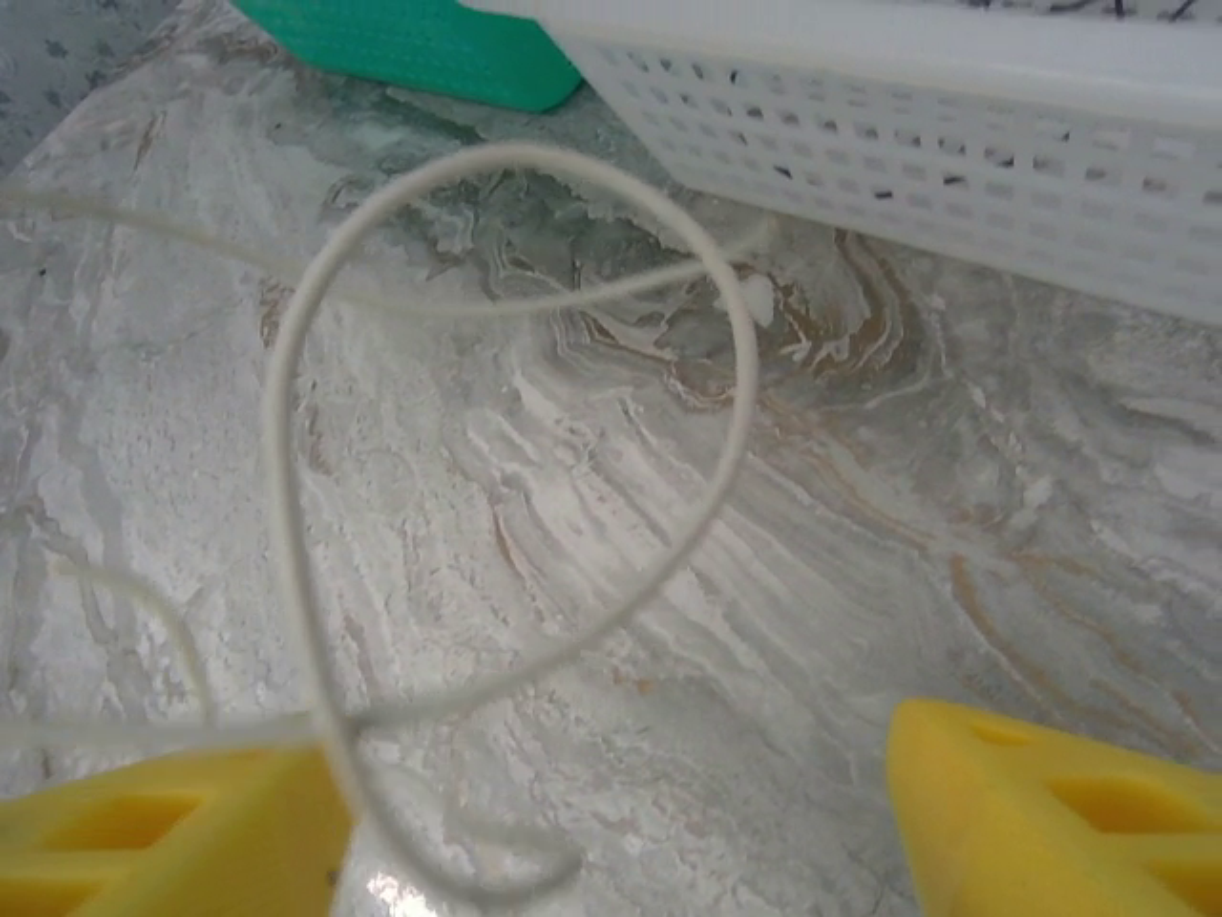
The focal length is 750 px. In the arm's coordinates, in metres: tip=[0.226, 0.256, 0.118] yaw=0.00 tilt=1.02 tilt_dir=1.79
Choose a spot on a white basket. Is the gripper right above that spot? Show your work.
White basket: at (1045, 148)
Going straight down, the gripper lands at: (766, 814)
Error right in the picture ~ 0.084 m
Error up in the picture ~ 0.112 m
Picture right, in the arm's axes = (cos(yaw), sin(yaw)) = (cos(0.00), sin(0.00)) = (1.000, 0.000)
Picture up, in the arm's axes = (-sin(yaw), cos(yaw)) = (0.000, 1.000)
Move = error right * picture right + error up * picture up = 0.084 * (1.000, 0.000) + 0.112 * (0.000, 1.000) = (0.084, 0.112) m
Goal = tip + move = (0.226, 0.256) + (0.084, 0.112) = (0.310, 0.368) m
Length of the move = sqrt(0.084**2 + 0.112**2) = 0.140 m
Lined up (within 0.02 m)? 0.140 >= 0.02, so no
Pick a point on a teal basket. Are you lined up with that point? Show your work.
Teal basket: at (440, 46)
Going straight down, the gripper lands at: (766, 814)
Error right in the picture ~ -0.087 m
Error up in the picture ~ 0.280 m
Picture right, in the arm's axes = (cos(yaw), sin(yaw)) = (cos(0.00), sin(0.00)) = (1.000, 0.000)
Picture up, in the arm's axes = (-sin(yaw), cos(yaw)) = (0.000, 1.000)
Move = error right * picture right + error up * picture up = -0.087 * (1.000, 0.000) + 0.280 * (0.000, 1.000) = (-0.087, 0.280) m
Goal = tip + move = (0.226, 0.256) + (-0.087, 0.280) = (0.139, 0.536) m
Length of the move = sqrt((-0.087)**2 + 0.280**2) = 0.293 m
Lined up (within 0.02 m)? 0.293 >= 0.02, so no
